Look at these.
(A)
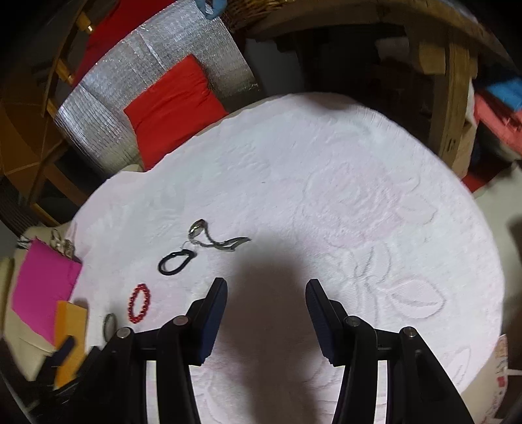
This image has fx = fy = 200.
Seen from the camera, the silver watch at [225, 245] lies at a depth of 25.1 cm.
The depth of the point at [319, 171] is 25.5 cm.
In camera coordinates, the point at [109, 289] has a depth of 31.8 cm.
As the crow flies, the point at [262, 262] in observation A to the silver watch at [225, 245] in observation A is 6.0 cm.
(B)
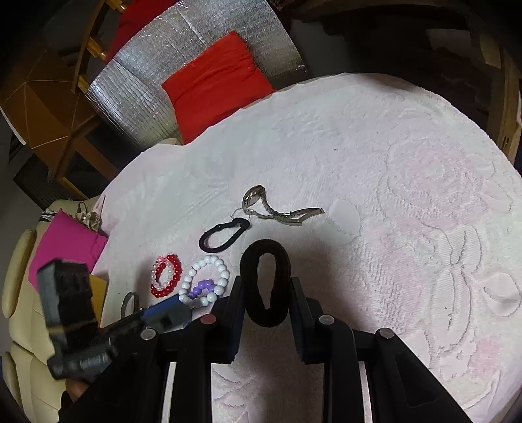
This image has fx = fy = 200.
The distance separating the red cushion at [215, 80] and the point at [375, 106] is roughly 61.9 cm.
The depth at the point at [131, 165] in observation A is 67.6 cm.
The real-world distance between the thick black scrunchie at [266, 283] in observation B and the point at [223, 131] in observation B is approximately 41.3 cm.
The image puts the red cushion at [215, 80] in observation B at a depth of 58.4 cm.
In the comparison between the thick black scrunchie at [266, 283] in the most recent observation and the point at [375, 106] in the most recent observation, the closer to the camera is the thick black scrunchie at [266, 283] in the most recent observation.
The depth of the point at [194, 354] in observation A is 6.5 cm.
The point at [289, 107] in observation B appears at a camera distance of 34.9 cm.
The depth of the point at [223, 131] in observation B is 44.7 cm.
